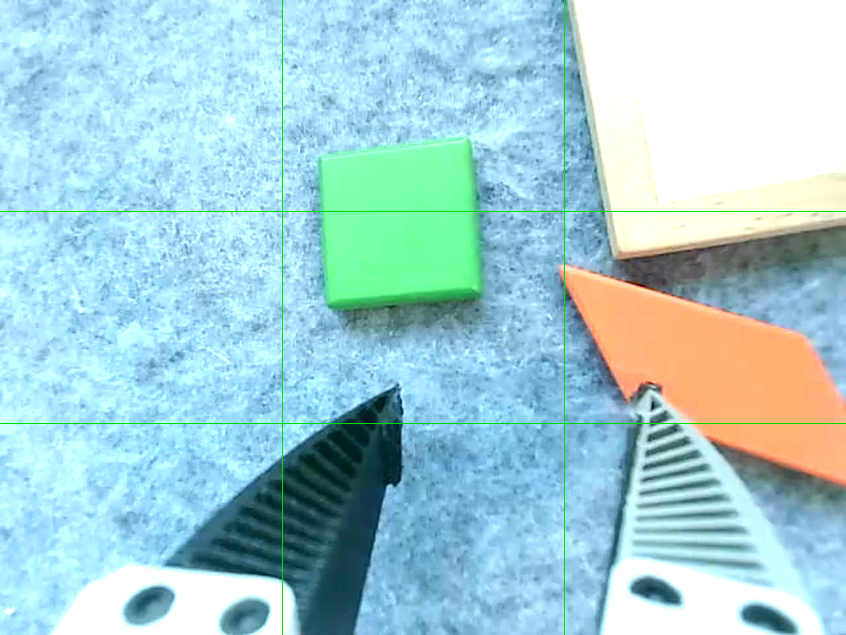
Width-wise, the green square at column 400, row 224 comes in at 0.034 m.
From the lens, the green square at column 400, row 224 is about 0.129 m away.
